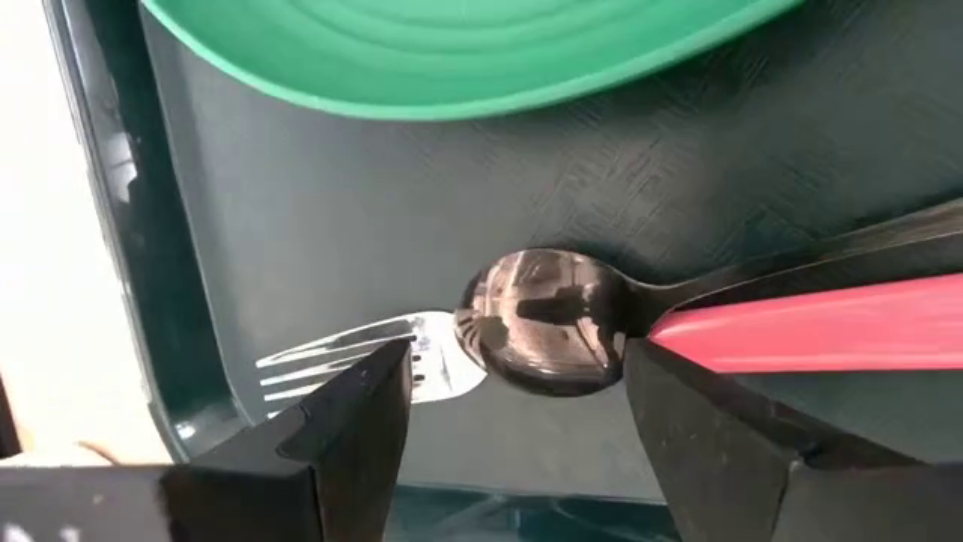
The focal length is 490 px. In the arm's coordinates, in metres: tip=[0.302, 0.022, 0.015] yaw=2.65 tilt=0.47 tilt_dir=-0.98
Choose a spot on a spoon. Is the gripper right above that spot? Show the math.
Spoon: pixel (545, 318)
Spot straight below the gripper: (542, 350)
Offset right in the image ≈ 0.000 m
Offset up in the image ≈ 0.008 m
Image right, in the arm's axes = (cos(yaw), sin(yaw)) = (cos(2.65), sin(2.65)) = (-0.882, 0.472)
Image up, in the arm's axes = (-sin(yaw), cos(yaw)) = (-0.472, -0.882)
Move = offset right × image right + offset up × image up = 0.000 × (-0.882, 0.472) + 0.008 × (-0.472, -0.882) = (-0.004, -0.007) m
New position = tip + move = (0.302, 0.022) + (-0.004, -0.007) = (0.298, 0.015) m
Distance to move = √((-0.004)² + (-0.007)²) = 0.008 m
Lined up (within 0.02 m)? 0.008 < 0.02, so yes
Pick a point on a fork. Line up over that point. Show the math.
Fork: pixel (820, 322)
Spot straight below the gripper: (542, 350)
Offset right in the image ≈ 0.057 m
Offset up in the image ≈ 0.010 m
Image right, in the arm's axes = (cos(yaw), sin(yaw)) = (cos(2.65), sin(2.65)) = (-0.882, 0.472)
Image up, in the arm's axes = (-sin(yaw), cos(yaw)) = (-0.472, -0.882)
Move = offset right × image right + offset up × image up = 0.057 × (-0.882, 0.472) + 0.010 × (-0.472, -0.882) = (-0.055, 0.018) m
New position = tip + move = (0.302, 0.022) + (-0.055, 0.018) = (0.247, 0.040) m
Distance to move = √((-0.055)² + 0.018²) = 0.058 m
Already lined up (within 0.02 m)? 0.058 ≥ 0.02, so no
